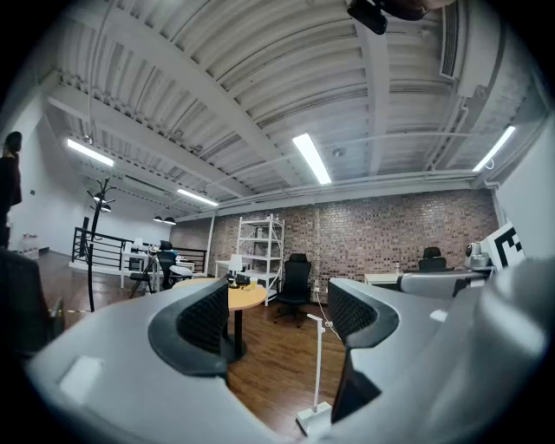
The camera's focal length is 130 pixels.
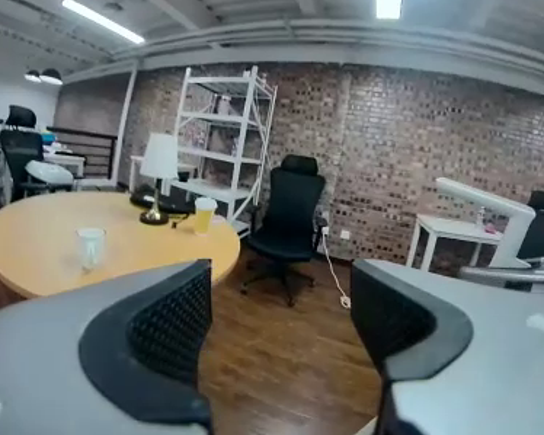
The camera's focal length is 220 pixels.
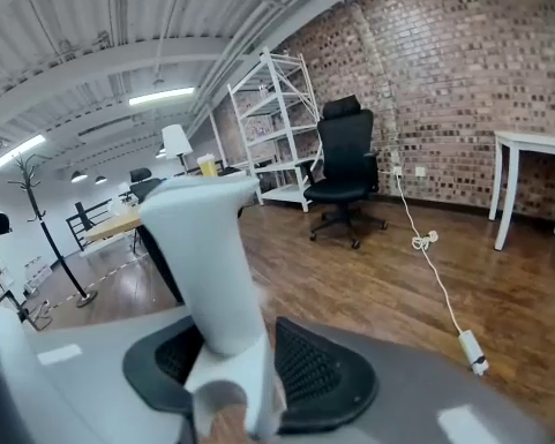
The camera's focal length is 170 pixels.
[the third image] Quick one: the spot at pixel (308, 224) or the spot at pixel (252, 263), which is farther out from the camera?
the spot at pixel (308, 224)
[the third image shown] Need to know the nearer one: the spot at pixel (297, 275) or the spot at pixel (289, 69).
the spot at pixel (297, 275)
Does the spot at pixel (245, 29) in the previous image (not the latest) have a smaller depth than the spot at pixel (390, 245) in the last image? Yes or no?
no
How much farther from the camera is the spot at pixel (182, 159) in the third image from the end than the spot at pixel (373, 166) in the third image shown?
0.94 m
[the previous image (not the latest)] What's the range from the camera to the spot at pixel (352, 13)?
1.70 m
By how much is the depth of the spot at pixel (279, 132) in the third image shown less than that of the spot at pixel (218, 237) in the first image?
2.67 m
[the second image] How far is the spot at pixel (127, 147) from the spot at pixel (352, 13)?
4.42 m
